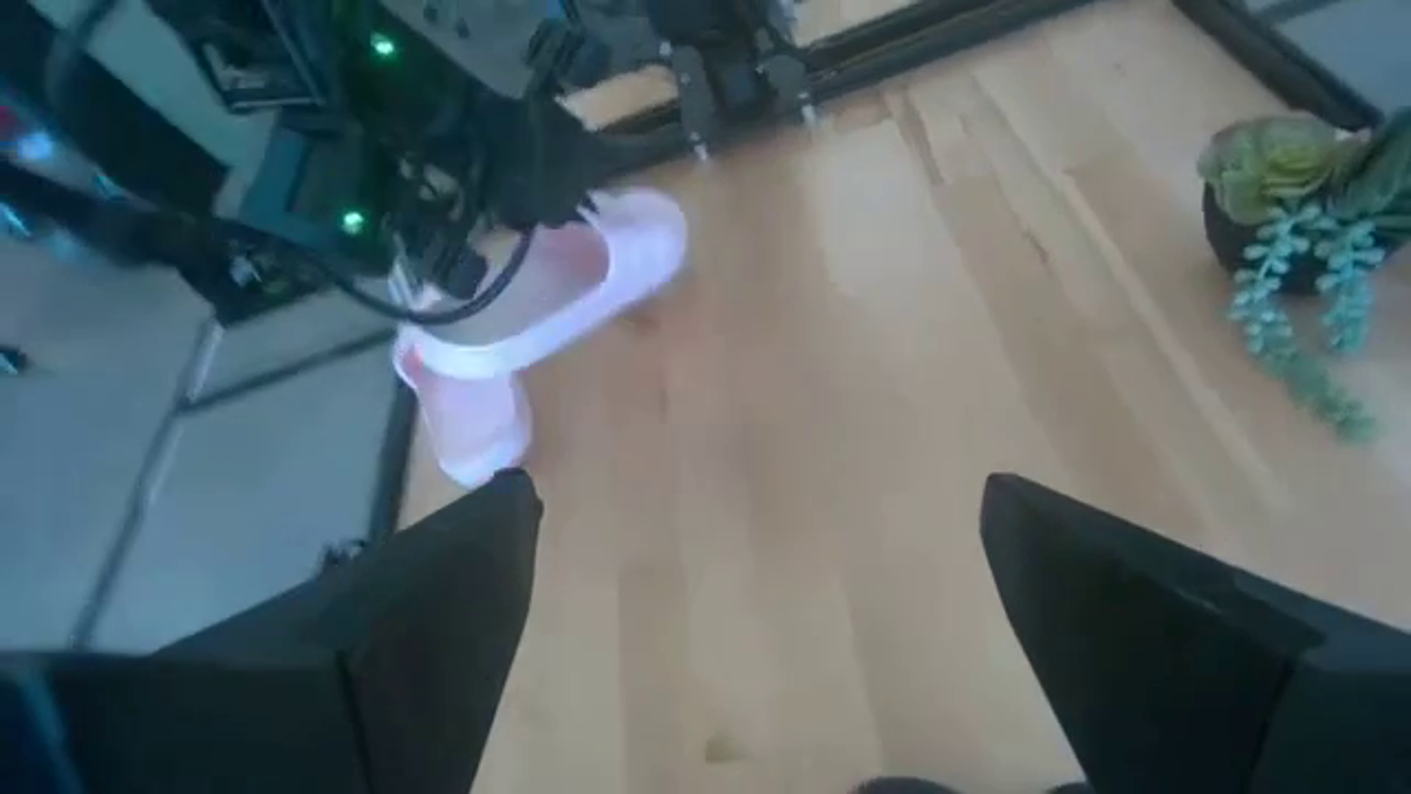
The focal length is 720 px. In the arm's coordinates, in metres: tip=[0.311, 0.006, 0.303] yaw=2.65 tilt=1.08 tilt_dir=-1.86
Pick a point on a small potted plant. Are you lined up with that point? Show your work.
Small potted plant: at (1306, 184)
Where the gripper would land if it went straight down: below the picture
Gap right in the picture ≈ 0.241 m
Gap up in the picture ≈ 0.263 m
Picture right, in the arm's axes = (cos(yaw), sin(yaw)) = (cos(2.65), sin(2.65)) = (-0.882, 0.472)
Picture up, in the arm's axes = (-sin(yaw), cos(yaw)) = (-0.472, -0.882)
Move = gap right · picture right + gap up · picture up = 0.241 · (-0.882, 0.472) + 0.263 · (-0.472, -0.882) = (-0.337, -0.118) m
New position = tip + move = (0.311, 0.006) + (-0.337, -0.118) = (-0.026, -0.112) m
Length of the move = √((-0.337)² + (-0.118)²) = 0.357 m
Lined up (within 0.02 m)? 0.357 ≥ 0.02, so no
